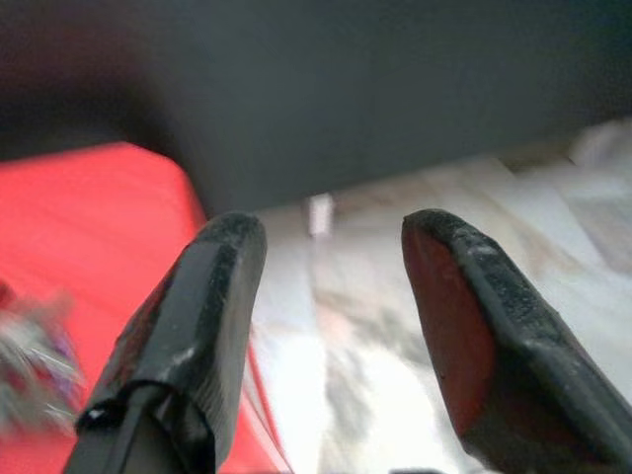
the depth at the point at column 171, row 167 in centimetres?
35.8cm.
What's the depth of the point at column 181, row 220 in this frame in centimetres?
31.8cm.
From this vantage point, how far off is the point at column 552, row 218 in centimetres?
91.2cm.
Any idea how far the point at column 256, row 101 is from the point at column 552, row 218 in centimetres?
78.4cm.
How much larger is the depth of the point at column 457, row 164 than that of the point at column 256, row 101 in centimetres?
20.4cm.
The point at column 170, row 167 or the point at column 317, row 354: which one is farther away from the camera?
The point at column 317, row 354.
